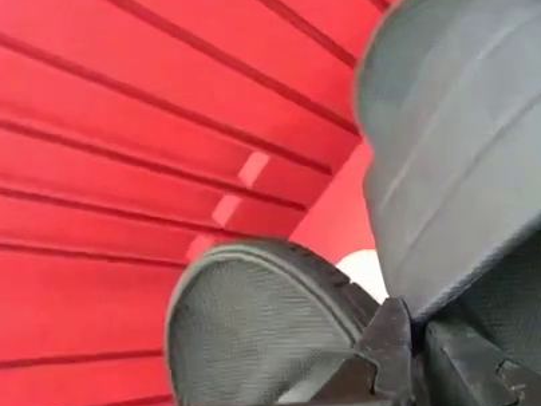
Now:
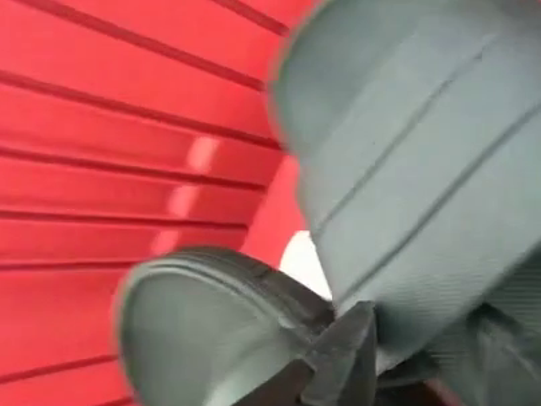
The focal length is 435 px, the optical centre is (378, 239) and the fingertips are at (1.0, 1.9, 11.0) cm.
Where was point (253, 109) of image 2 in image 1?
[309, 131]
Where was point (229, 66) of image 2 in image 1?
[296, 88]
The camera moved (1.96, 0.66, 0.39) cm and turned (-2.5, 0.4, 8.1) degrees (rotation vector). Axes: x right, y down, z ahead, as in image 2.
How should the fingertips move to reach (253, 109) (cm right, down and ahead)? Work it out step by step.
Same point in image 1: (309, 131)
Lens distortion: small
Without the rotation = (309, 131) rotated by (2.5, -0.4, -8.1) degrees = (289, 122)
Disparity in x = 289 - 253 = 36 px
Pixels from centre = 289 - 378 = -89 px
Depth = (focal length · move right - pixels from centre · move ahead) / disparity = (435 · 1.96 - (-89) · 0.39) / 36 = (852.6 - (-34.71)) / 36 = 887.31 / 36 = 24.6 cm
Right of the camera = (x - centre x) · depth / focal length = (253 - 378) · 24.6 / 435 = -7.1 cm
Down from the camera = (y - centre y) · depth / focal length = (109 - 239) · 24.6 / 435 = -7.4 cm
From the fingertips = (right, down, depth) - fingertips = (-7.1, -7.4, 24.6) - (1.0, 1.9, 11.0) = (-8.1, -9.3, 13.6) cm
Would closing now pinch that exact spot? no
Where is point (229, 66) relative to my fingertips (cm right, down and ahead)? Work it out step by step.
Same point in image 1: (296, 88)
Lens distortion: small
Without the rotation = (296, 88) rotated by (2.5, -0.4, -8.1) degrees = (269, 80)
Disparity in x = 269 - 229 = 40 px
Pixels from centre = 269 - 378 = -109 px
Depth = (focal length · move right - pixels from centre · move ahead) / disparity = (435 · 1.96 - (-109) · 0.39) / 40 = (852.6 - (-42.51)) / 40 = 895.11 / 40 = 22.4 cm
Right of the camera = (x - centre x) · depth / focal length = (229 - 378) · 22.4 / 435 = -7.7 cm
Down from the camera = (y - centre y) · depth / focal length = (66 - 239) · 22.4 / 435 = -8.9 cm
From the fingertips = (right, down, depth) - fingertips = (-7.7, -8.9, 22.4) - (1.0, 1.9, 11.0) = (-8.7, -10.8, 11.4) cm
Would closing now pinch that exact spot? no
